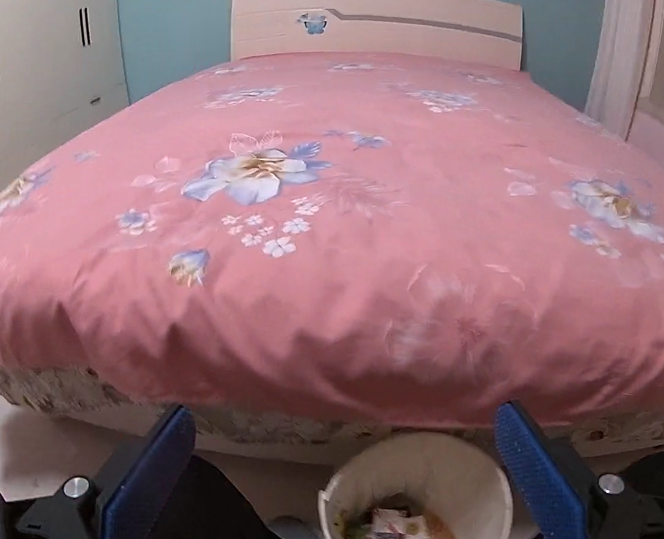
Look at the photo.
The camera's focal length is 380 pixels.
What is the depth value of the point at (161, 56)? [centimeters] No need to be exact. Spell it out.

Two hundred nine centimetres

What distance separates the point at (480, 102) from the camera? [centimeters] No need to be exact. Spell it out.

One hundred two centimetres

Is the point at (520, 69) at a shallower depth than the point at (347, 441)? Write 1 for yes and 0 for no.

0

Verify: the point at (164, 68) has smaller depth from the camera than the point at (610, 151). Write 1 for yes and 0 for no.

0

